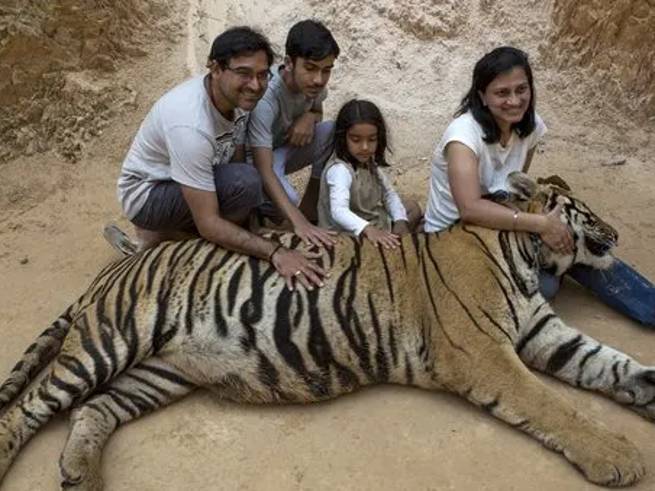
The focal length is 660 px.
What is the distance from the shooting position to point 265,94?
12.1 feet

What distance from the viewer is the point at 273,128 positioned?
12.5ft

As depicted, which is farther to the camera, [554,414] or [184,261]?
[184,261]

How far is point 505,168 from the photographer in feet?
11.6

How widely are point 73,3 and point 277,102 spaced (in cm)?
245

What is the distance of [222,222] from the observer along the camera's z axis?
3.14 meters

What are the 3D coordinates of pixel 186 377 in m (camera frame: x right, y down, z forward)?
(-0.65, 0.61, 3.01)

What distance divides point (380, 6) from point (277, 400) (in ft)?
13.3

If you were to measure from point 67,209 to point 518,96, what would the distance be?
10.6ft

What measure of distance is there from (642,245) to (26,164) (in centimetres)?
445

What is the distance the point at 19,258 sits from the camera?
4.23 meters

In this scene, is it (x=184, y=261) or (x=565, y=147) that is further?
(x=565, y=147)

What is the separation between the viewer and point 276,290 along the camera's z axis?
304 cm

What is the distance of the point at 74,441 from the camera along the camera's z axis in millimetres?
2672

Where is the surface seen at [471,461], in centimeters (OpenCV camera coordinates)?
(57, 86, 258)

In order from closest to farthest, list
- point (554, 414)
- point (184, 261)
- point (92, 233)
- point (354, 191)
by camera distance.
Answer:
1. point (554, 414)
2. point (184, 261)
3. point (354, 191)
4. point (92, 233)

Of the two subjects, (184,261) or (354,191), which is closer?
(184,261)

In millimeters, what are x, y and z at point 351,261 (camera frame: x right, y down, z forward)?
(114, 77, 3125)

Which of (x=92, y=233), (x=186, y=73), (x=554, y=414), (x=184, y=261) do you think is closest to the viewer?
(x=554, y=414)

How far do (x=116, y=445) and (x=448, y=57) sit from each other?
4.28 metres

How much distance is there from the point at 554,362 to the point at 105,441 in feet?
6.66

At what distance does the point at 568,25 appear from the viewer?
18.0 ft

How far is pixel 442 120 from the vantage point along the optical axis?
538cm
